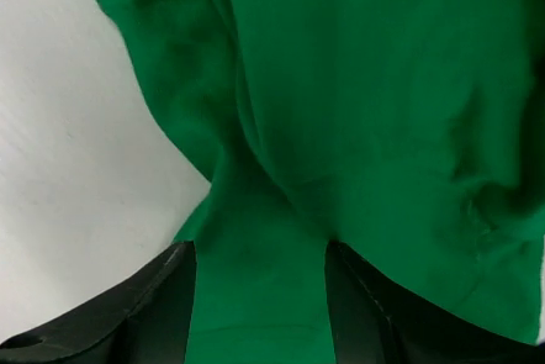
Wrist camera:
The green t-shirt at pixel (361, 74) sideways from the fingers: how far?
Around 30 millimeters to the right.

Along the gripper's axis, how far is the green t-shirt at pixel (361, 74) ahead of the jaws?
35 millimeters ahead.

